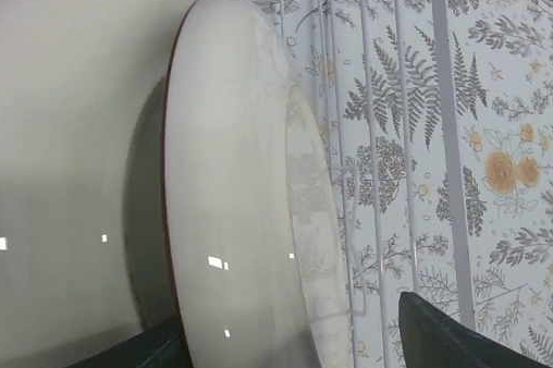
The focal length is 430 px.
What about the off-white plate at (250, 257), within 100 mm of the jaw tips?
Yes.

